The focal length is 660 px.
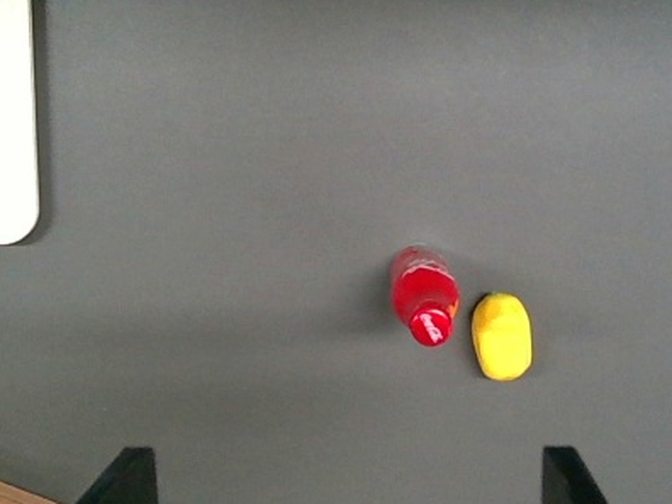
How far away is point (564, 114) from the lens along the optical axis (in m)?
0.570

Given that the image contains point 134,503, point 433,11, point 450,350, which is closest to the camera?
point 134,503

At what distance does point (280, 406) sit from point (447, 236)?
22.6 centimetres

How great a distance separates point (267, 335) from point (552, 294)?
0.269m

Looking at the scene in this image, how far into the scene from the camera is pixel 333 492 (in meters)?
0.644

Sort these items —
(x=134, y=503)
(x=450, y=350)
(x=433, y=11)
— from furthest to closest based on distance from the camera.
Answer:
(x=450, y=350) → (x=433, y=11) → (x=134, y=503)

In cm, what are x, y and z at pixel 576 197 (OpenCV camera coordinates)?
(21.9, -5.0, 58.2)

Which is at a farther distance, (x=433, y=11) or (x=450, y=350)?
(x=450, y=350)

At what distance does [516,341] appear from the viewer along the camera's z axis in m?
0.566

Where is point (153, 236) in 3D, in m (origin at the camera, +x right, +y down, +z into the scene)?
(-0.167, -0.015, 0.614)

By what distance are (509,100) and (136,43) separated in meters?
0.335

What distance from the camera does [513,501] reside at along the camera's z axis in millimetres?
634

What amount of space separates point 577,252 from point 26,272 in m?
0.512

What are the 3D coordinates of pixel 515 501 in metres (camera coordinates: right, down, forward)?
(0.176, 0.244, 0.634)

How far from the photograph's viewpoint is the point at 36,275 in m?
0.628

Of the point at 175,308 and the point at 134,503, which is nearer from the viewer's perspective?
the point at 134,503

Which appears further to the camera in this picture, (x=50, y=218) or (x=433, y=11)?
(x=50, y=218)

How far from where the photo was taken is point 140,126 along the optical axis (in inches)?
23.56

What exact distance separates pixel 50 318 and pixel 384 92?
1.234 feet

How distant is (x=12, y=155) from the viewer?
0.607 meters

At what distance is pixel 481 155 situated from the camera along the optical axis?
0.581m

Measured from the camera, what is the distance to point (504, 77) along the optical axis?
569mm

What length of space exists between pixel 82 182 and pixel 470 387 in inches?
16.04
